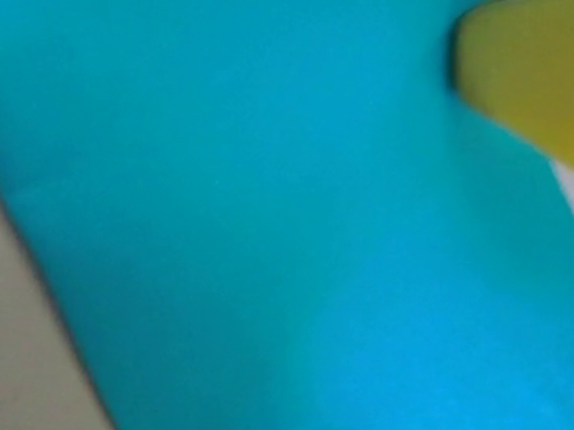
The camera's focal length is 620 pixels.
Query: Estimate, in the real 3D scene, the distance from pixel (x=333, y=176) to pixel (x=459, y=326).
a) 8.9 inches
b) 2.1 inches
c) 4.3 inches
Result: b)
Query: Estimate, in the real 3D scene, the distance from pixel (x=290, y=172) to pixel (x=546, y=61).
a) 1.6 inches
b) 7.9 inches
c) 3.6 inches
d) 17.2 inches
Result: a)
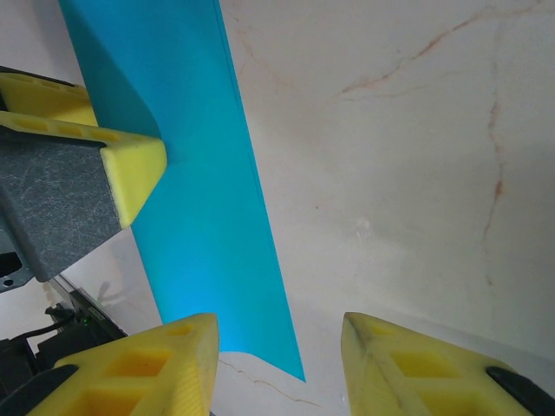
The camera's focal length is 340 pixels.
Query: Estimate, in the real 3D scene, the distance from pixel (x=497, y=286) to pixel (x=139, y=141).
a) 5.2 inches
b) 3.5 inches
Result: a)
Query: Estimate, in the real 3D scene, the distance from pixel (x=149, y=227) to pixel (x=493, y=257).
a) 3.5 inches
b) 6.5 inches
Result: b)
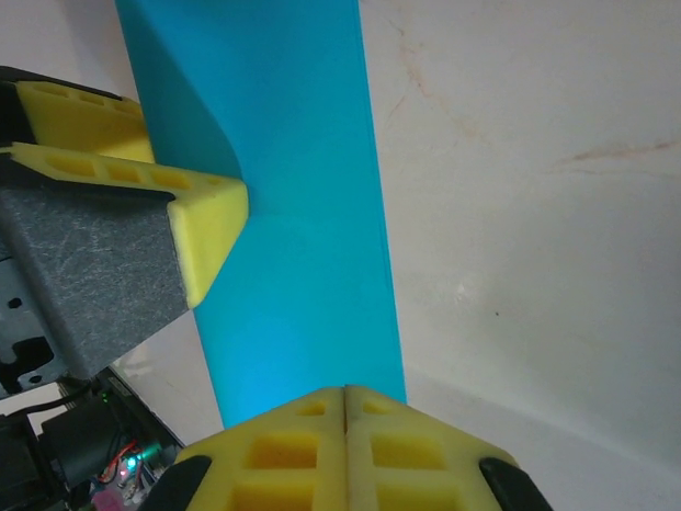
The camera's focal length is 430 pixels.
Query: Estimate, in the real 3D scene, the distance from pixel (x=444, y=298) to pixel (x=218, y=79).
a) 2.2 inches
b) 1.2 inches
c) 0.7 inches
d) 3.7 inches
Result: d)
Query: Estimate, in the real 3D scene, the distance from pixel (x=667, y=260) to pixel (x=452, y=174).
a) 3.6 inches
b) 1.6 inches
Result: b)
